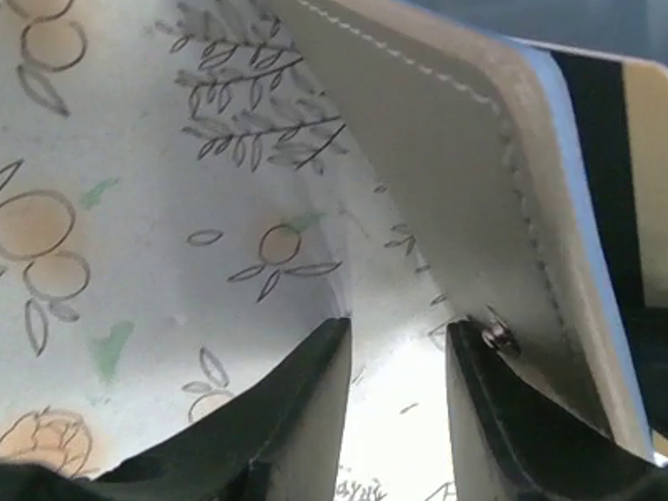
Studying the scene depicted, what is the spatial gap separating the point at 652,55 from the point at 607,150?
35 mm

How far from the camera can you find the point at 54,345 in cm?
12.9

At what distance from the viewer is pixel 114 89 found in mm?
119

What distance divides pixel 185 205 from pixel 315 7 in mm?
47

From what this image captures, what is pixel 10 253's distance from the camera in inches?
4.78

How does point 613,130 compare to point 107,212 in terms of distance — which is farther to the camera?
point 107,212

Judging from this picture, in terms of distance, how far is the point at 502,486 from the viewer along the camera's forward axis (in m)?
0.066

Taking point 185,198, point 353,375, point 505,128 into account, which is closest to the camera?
point 505,128

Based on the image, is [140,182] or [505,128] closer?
[505,128]

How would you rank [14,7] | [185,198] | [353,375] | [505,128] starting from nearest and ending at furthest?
[505,128]
[14,7]
[185,198]
[353,375]

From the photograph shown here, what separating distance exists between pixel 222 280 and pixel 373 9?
2.68 inches

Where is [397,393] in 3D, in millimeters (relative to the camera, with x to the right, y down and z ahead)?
(15, 33, 165)

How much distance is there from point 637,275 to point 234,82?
0.242 ft

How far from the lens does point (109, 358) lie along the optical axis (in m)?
0.134

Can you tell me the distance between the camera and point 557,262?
80 mm

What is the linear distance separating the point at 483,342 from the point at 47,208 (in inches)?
3.00

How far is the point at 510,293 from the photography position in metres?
0.103

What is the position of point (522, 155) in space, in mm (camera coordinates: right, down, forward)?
(19, -10, 72)

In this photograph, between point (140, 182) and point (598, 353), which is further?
point (140, 182)

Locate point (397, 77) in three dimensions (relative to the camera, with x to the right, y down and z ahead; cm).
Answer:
(0.8, -2.2, 8.9)

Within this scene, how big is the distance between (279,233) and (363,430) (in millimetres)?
54

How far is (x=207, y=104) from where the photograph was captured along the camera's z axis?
125 mm

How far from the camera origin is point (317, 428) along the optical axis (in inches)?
3.97
